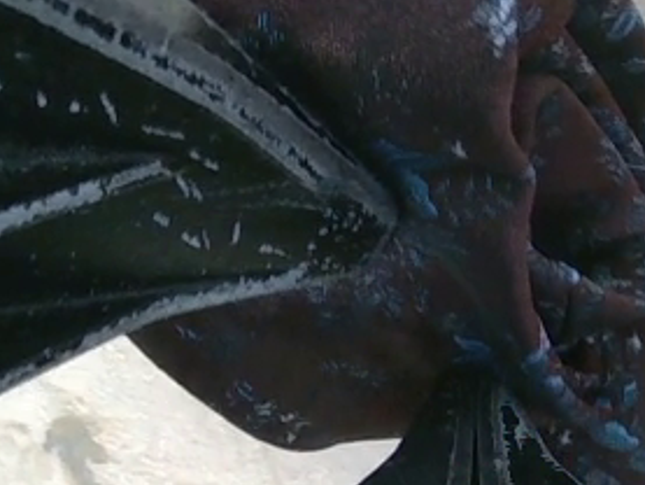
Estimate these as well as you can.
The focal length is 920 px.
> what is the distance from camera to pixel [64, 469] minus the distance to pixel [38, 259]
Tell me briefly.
5.1 in farther.
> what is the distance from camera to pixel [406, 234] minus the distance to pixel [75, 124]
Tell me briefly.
1.2 in farther.
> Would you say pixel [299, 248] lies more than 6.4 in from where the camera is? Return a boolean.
False
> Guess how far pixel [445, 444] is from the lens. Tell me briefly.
Approximately 4.4 in.
